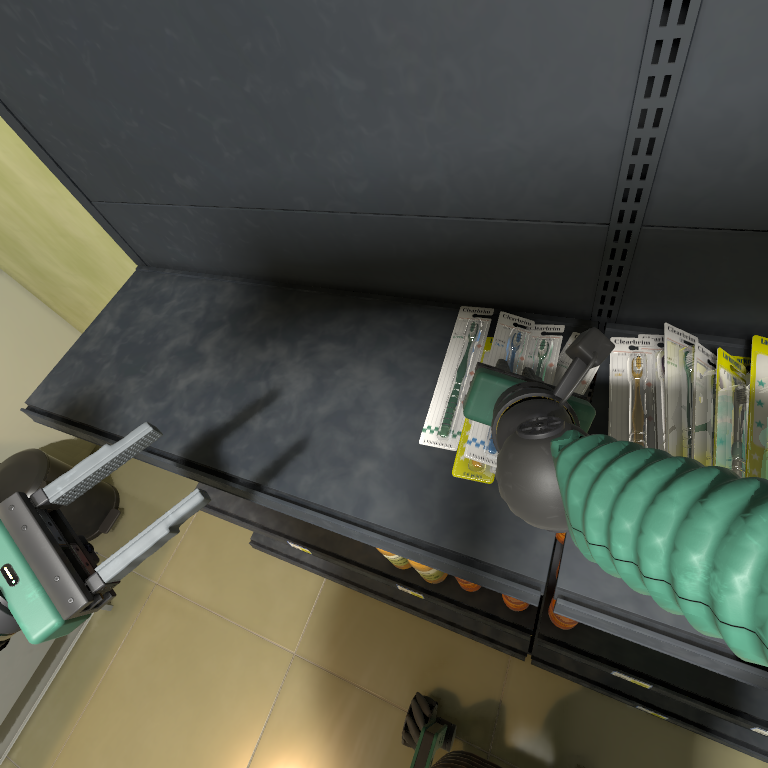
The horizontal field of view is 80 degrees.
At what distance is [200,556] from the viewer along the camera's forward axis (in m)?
1.641

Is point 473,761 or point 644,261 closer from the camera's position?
point 644,261

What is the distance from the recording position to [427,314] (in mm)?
696

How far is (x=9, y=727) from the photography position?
4.683ft

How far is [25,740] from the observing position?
1.445 meters

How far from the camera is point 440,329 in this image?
26.53 inches

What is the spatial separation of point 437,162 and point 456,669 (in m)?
1.303

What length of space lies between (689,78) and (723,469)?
0.334 m

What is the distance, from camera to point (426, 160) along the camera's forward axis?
0.507m

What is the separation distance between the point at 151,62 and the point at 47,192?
743 mm

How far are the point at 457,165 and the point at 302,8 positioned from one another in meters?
0.206

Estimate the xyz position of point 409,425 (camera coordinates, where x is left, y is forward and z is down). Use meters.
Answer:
(-0.034, 0.599, 0.055)

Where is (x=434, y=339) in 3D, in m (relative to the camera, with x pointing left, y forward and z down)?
(-0.074, 0.666, -0.066)

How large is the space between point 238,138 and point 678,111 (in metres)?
0.485

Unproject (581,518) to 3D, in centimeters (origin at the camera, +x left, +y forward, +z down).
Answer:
(-10.2, 23.4, 7.0)

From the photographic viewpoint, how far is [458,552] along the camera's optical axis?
1.635 feet

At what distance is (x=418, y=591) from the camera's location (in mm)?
962

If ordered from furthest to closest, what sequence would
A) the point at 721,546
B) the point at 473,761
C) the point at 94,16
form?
the point at 473,761 → the point at 94,16 → the point at 721,546

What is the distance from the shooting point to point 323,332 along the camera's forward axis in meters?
0.729

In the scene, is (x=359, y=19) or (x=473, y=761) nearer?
(x=359, y=19)

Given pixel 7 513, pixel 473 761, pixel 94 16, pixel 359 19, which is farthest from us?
pixel 473 761

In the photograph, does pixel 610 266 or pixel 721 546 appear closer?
pixel 721 546

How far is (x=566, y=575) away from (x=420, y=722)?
0.933 metres
